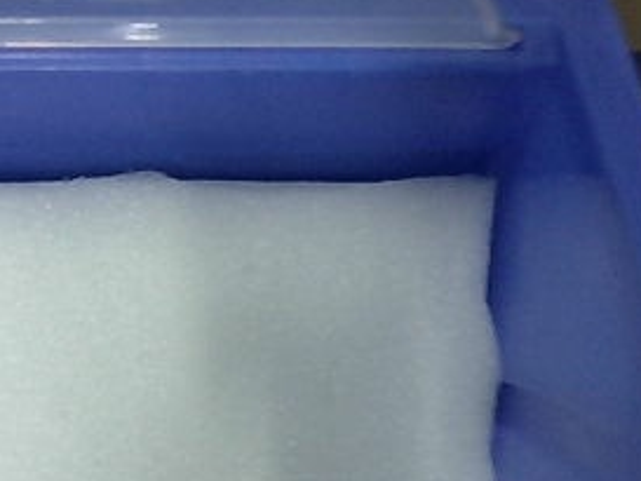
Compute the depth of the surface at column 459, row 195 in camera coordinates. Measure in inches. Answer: 10.7 inches
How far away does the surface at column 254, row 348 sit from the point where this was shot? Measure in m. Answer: 0.269 meters
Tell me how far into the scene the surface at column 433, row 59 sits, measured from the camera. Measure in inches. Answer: 9.4 inches
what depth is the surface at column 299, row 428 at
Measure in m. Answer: 0.270 meters
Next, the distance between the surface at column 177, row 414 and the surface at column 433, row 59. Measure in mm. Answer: 106 millimeters
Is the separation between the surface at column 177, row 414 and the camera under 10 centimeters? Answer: no
